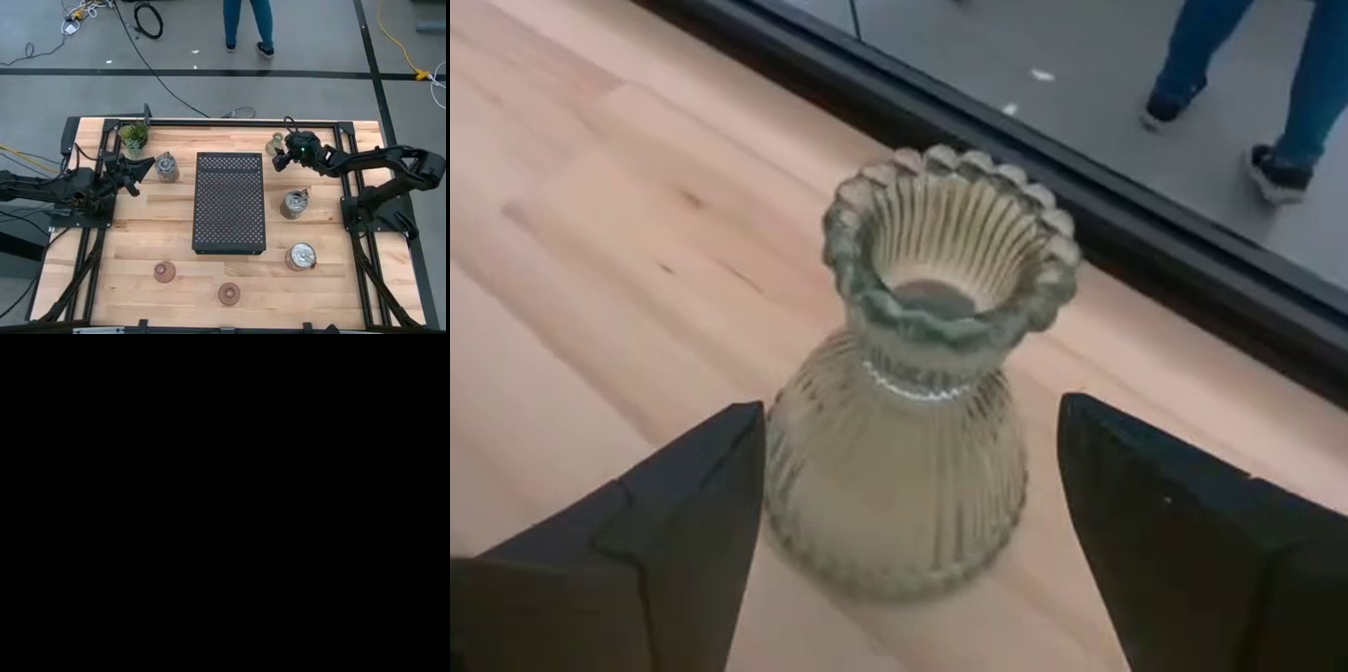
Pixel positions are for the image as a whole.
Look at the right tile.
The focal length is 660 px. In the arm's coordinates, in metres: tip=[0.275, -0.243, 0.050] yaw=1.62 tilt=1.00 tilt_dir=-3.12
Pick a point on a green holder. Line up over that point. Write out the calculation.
Green holder: at (913, 417)
Going straight down, the gripper lands at: (920, 421)
Offset right in the picture: about 0.000 m
Offset up in the picture: about 0.009 m
Picture right, in the arm's axes = (cos(yaw), sin(yaw)) = (cos(1.62), sin(1.62)) = (-0.049, 0.999)
Picture up, in the arm's axes = (-sin(yaw), cos(yaw)) = (-0.999, -0.049)
Move = offset right * picture right + offset up * picture up = 0.000 * (-0.049, 0.999) + 0.009 * (-0.999, -0.049) = (-0.009, 0.000) m
Goal = tip + move = (0.275, -0.243) + (-0.009, 0.000) = (0.266, -0.243) m
Distance to move = sqrt((-0.009)^2 + 0.000^2) = 0.009 m
Lined up before the move (within 0.02 m)? 0.009 < 0.02, so yes
